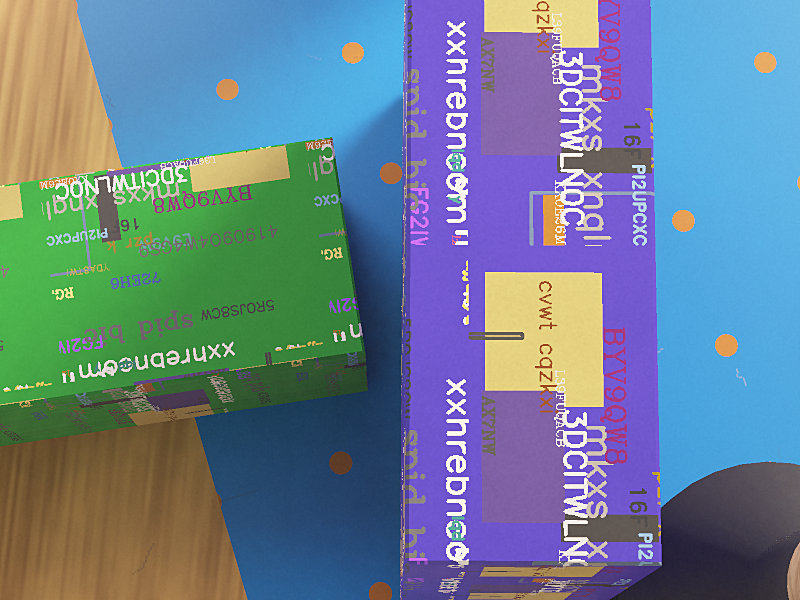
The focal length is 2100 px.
So which is further, the point at <499, 592> or the point at <681, 348>? Answer in a sentence. -> The point at <681, 348> is further away.
Which is the far one, the point at <409, 147> or the point at <242, 299>? Answer in a sentence. -> I'd go with the point at <242, 299>.
i need the depth for the point at <478, 248>
Give it in cm. Answer in a sentence. -> Its depth is about 43.0 cm.
Depth reading at the point at <34, 368>? Give it in cm. Tell me briefly. -> Depth: 64.8 cm.
